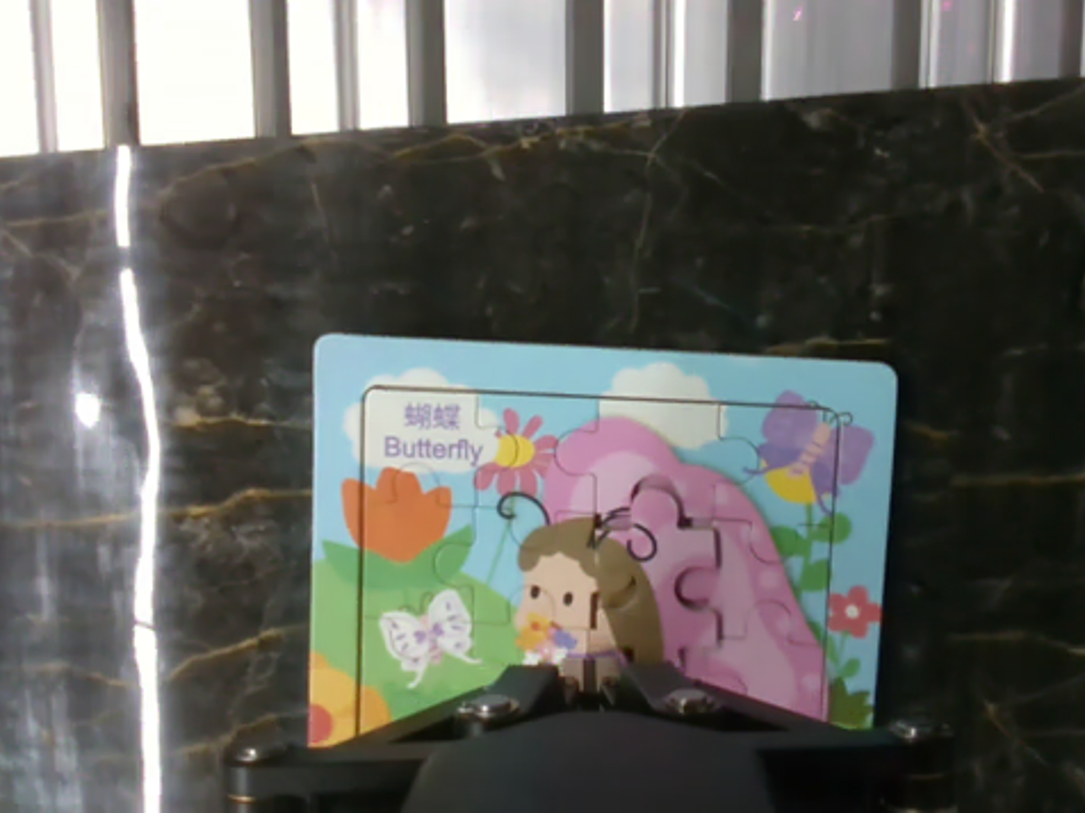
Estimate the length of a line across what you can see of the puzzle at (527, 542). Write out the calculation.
Actual size ~ 14.6 cm
Opposite edges: (315, 539), (882, 548)
Size in pixels = sqrt((882 - 315)**2 + (548 - 539)**2) = 567 px
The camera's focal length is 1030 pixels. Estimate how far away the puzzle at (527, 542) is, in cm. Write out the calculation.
Distance = focal length * actual size / size in pixels = 1030 * 14.6 / 567 = 26.5 cm
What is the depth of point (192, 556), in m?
0.276
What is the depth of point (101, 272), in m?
0.267
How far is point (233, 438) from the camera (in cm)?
27.1
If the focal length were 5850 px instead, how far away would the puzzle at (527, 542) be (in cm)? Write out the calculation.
Distance = focal length * actual size / size in pixels = 5850 * 14.6 / 567 = 150.6 cm
